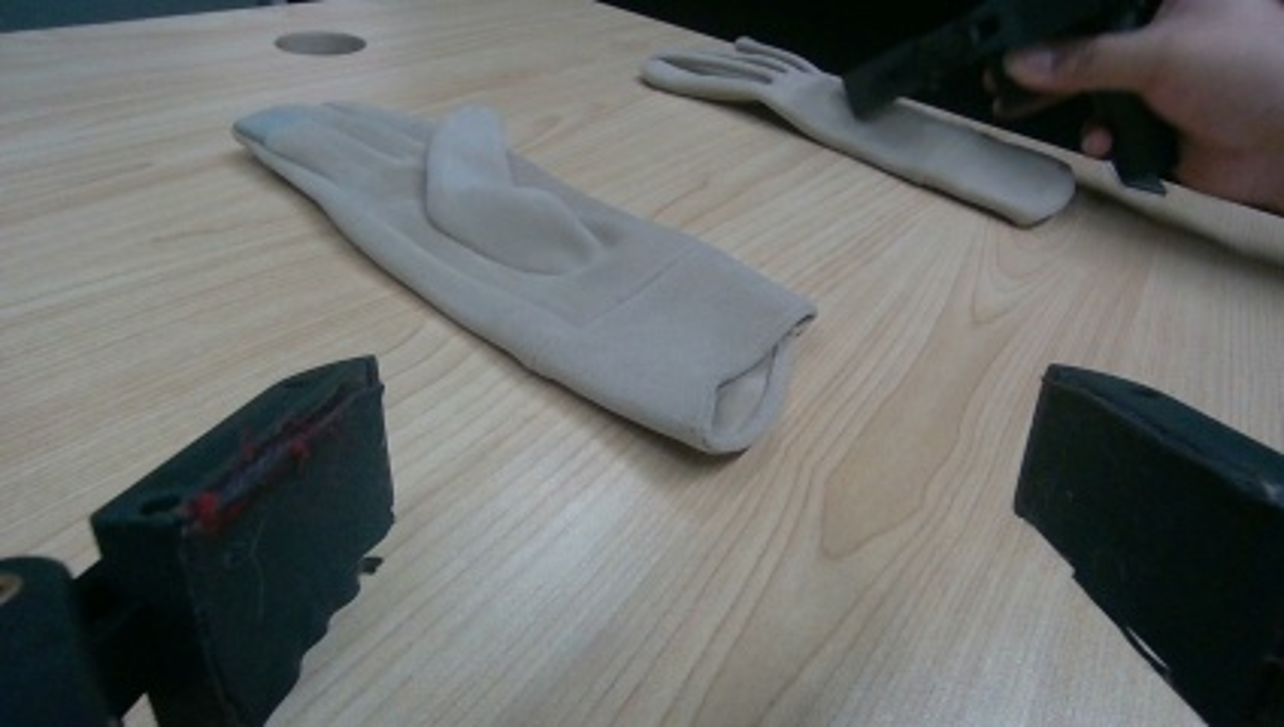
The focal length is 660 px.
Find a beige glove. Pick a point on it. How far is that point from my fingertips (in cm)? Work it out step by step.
Where the fingertips would meet: at (698, 407), depth ≈ 11.4 cm
Beige glove: at (997, 174), depth ≈ 32.0 cm
Forward = object depth - fingertip depth = 32.0 - 11.4 = 20.6 cm
Right of the fingertips ≈ 16.4 cm
Down from the fingertips ≈ -10.0 cm
Distance = sqrt(forward^2 + right^2 + down^2) = sqrt(20.6^2 + 16.4^2 + (-10.0)^2) = 28.2 cm
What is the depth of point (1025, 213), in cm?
30.2
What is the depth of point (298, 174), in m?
0.249
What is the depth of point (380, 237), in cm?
22.6
